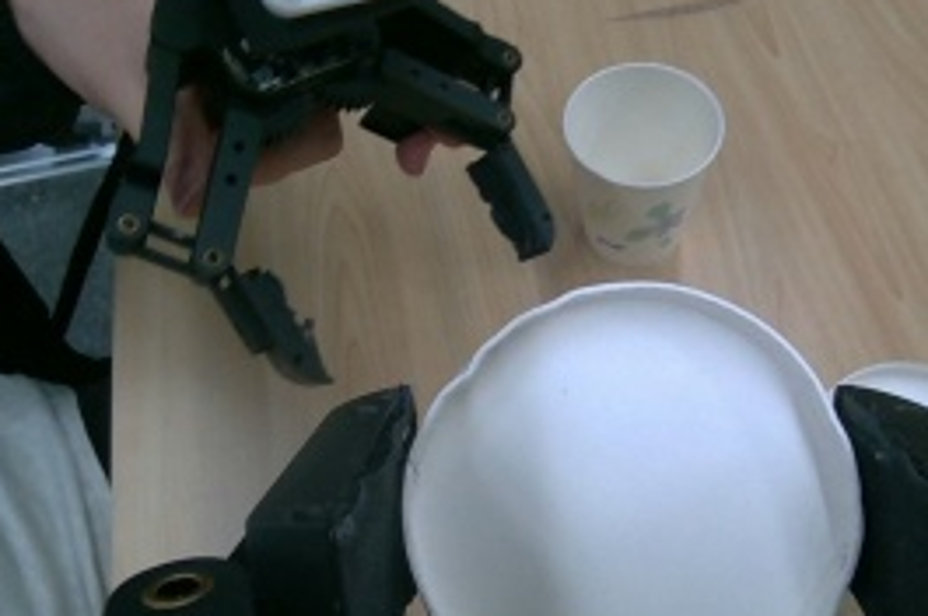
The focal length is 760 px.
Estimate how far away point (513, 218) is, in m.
0.273
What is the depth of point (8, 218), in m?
1.229
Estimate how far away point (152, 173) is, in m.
0.204
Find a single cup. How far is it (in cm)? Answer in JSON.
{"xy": [646, 159], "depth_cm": 39.8}
